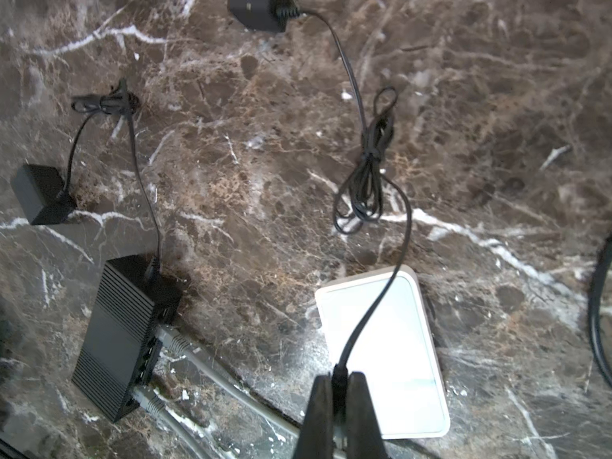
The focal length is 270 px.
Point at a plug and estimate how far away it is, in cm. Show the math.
Location: (268, 17)
Edges: (234, 16), (296, 16)
Size in pixels = 296 - 234 = 62 px
Physical size ≈ 4.6 cm
Depth = focal length · physical size / size in pixels = 270 · 4.6 / 62 = 20.0 cm
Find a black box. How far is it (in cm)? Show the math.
Location: (133, 305)
Edges: (88, 326), (159, 350)
Size in pixels = √((159 - 88)² + (350 - 326)²) = 75 px
Physical size ≈ 7.0 cm
Depth = focal length · physical size / size in pixels = 270 · 7.0 / 75 = 25.2 cm
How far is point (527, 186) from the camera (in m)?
0.164
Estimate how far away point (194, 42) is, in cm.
22.5
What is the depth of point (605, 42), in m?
0.147
